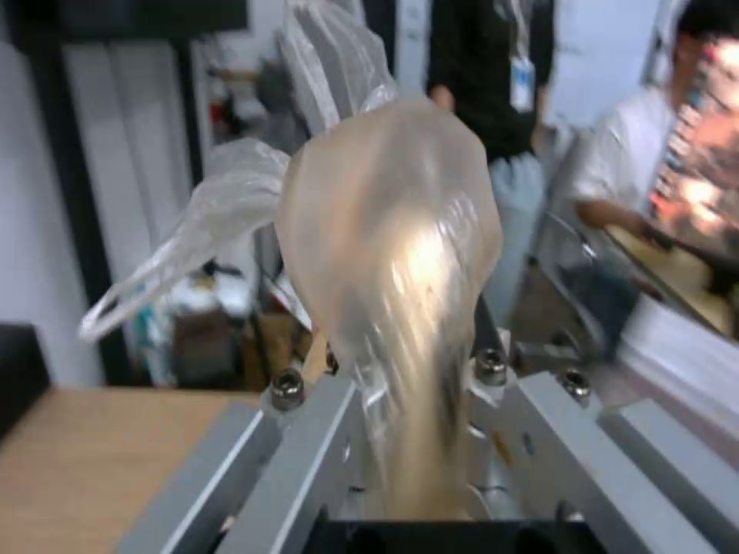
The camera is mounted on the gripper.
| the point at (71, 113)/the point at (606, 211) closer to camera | the point at (71, 113) |
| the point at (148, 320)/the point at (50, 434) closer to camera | the point at (50, 434) |
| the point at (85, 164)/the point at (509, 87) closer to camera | the point at (85, 164) |
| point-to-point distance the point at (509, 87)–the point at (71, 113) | 1.224 metres |
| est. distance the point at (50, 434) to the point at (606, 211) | 1.626 metres |
